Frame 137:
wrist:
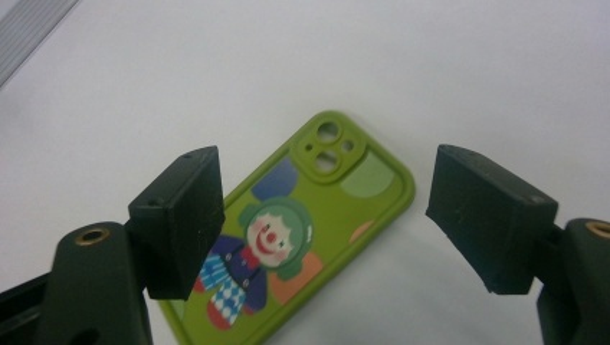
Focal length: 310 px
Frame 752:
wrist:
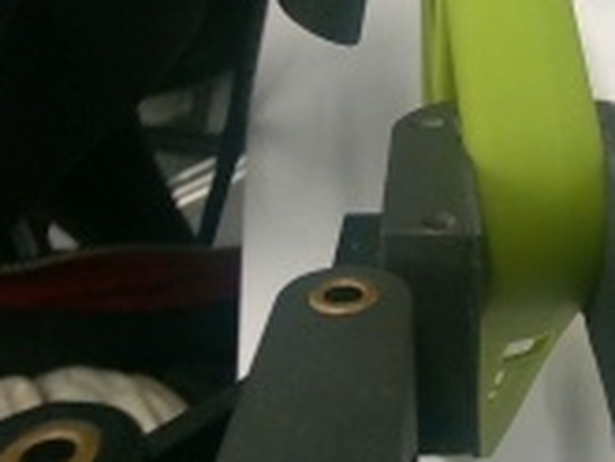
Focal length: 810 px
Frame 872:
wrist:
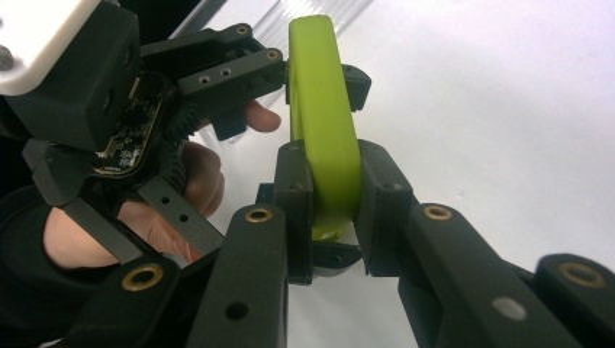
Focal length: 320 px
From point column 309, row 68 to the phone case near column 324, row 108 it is 19mm.
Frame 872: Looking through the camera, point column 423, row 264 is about 67mm away.
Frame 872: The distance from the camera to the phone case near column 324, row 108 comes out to 100mm.
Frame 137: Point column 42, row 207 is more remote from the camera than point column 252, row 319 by 81mm.
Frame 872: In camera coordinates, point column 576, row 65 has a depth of 198mm.
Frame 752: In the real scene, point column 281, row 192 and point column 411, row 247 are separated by 290mm, point to point.
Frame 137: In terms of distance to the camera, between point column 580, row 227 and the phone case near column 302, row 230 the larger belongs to the phone case near column 302, row 230.
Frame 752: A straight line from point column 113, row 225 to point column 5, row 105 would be 151mm long.
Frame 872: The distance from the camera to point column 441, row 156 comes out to 222mm.
